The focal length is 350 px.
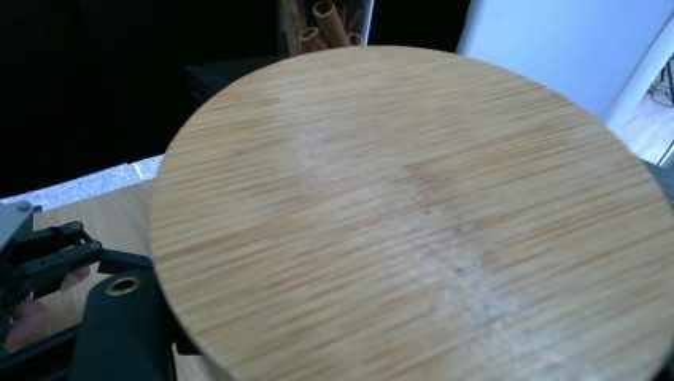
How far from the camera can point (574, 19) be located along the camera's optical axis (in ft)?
4.450

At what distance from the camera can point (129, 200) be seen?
45.6 cm

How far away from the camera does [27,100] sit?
37.52 inches

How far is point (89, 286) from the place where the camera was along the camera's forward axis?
353mm

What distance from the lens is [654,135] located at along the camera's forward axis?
8.027ft

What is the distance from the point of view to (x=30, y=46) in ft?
2.943

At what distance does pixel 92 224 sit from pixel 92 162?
91.7 centimetres

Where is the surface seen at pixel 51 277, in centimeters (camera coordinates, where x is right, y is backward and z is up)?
(-20.5, -24.7, -6.3)

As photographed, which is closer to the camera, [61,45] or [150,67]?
[61,45]

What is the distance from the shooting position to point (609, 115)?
4.747 ft

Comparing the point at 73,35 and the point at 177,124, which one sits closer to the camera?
the point at 73,35

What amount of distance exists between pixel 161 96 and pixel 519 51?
1488mm

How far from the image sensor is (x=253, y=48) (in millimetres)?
1300

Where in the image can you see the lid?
(414, 215)

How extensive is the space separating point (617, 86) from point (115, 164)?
1.921 m

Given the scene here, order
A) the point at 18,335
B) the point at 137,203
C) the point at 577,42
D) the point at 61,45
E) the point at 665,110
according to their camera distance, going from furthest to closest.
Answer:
the point at 665,110
the point at 577,42
the point at 61,45
the point at 137,203
the point at 18,335

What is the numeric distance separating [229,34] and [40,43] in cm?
53.3

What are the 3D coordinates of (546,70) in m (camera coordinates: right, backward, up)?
(0.915, -1.496, 0.521)
